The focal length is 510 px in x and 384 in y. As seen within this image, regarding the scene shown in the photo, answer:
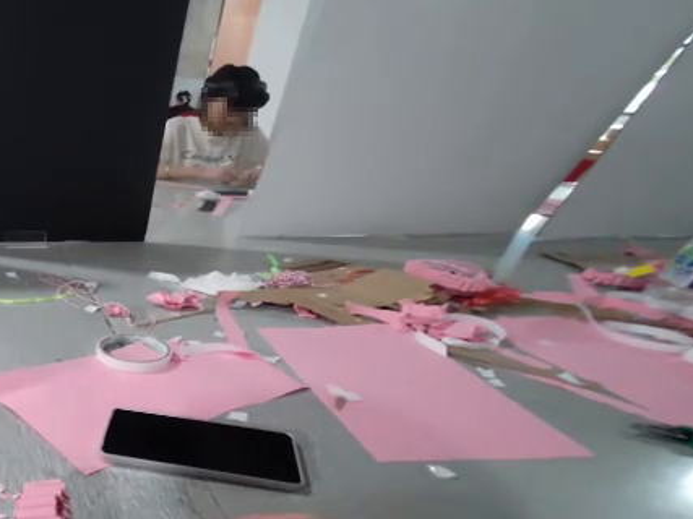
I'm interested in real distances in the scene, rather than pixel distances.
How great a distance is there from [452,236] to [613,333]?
0.64 m

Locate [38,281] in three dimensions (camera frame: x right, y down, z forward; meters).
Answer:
(-0.450, 0.020, 0.729)

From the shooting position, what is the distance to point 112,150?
0.91 metres

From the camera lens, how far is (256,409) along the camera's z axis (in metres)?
0.52

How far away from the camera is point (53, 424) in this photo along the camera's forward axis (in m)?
0.39

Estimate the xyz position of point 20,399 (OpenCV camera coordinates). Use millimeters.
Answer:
(-285, 167, 410)

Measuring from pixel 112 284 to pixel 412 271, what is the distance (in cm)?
53.5

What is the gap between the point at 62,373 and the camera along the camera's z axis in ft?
1.58

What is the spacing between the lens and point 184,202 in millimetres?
1611

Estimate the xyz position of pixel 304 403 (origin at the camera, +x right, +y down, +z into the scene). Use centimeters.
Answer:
(-3.0, 19.4, 55.9)

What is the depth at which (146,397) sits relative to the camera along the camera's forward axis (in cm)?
47.6

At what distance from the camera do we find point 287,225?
4.557ft

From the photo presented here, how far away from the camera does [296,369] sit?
2.072 ft

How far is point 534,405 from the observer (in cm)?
70.6

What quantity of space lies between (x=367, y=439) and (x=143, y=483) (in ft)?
0.78
